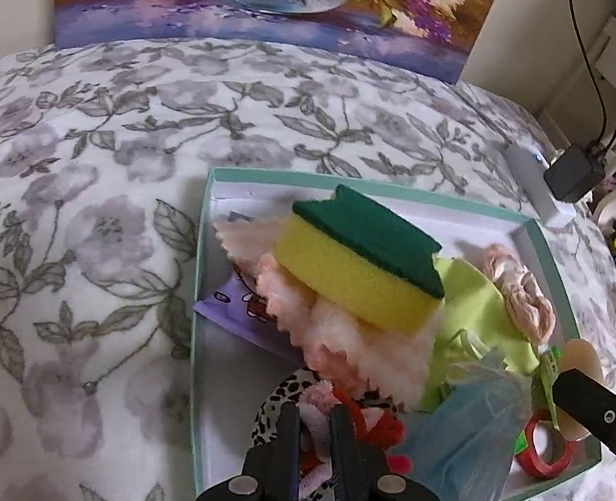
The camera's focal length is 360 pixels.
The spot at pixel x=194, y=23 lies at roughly 0.402 meters from the camera.
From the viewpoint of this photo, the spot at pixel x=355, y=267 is 0.145 meters away.
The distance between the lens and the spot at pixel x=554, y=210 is 0.345 meters.
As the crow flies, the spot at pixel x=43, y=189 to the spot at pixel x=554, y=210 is 0.504 meters.
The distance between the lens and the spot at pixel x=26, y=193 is 0.233 meters.
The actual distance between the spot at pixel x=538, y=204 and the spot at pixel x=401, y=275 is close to 0.330 meters.
